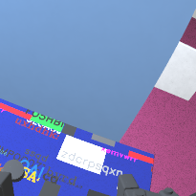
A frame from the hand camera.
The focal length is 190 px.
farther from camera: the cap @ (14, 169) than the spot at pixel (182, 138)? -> no
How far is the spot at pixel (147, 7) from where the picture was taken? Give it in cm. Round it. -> Depth: 49 centimeters.
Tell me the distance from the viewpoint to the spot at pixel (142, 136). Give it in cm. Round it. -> It's 132 centimeters away.
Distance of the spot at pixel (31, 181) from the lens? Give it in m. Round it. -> The camera is 0.31 meters from the spot at pixel (31, 181).
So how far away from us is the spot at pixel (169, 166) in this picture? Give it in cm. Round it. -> I'd estimate 120 centimeters.
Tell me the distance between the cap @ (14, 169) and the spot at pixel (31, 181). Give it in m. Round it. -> About 0.04 meters apart.
